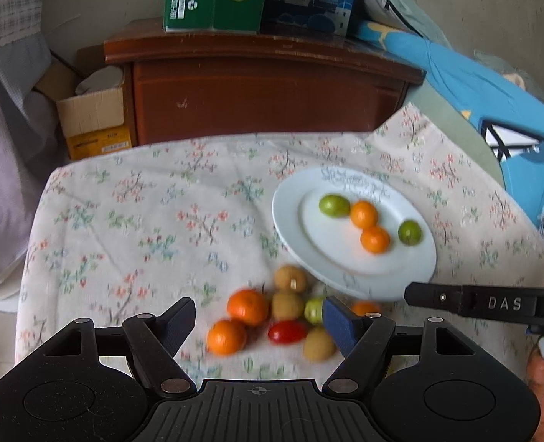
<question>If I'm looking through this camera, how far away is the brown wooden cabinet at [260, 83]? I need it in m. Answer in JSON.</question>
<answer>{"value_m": 0.352}</answer>
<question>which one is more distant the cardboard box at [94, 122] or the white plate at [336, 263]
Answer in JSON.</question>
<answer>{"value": "cardboard box"}</answer>
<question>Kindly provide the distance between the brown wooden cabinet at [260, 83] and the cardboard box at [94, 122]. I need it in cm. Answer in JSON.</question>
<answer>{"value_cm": 29.1}</answer>
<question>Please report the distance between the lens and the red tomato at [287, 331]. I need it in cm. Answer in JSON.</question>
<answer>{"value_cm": 20.5}</answer>
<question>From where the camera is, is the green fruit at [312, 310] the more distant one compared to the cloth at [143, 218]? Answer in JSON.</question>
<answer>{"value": false}</answer>
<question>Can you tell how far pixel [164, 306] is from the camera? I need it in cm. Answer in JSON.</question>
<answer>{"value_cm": 21.9}</answer>
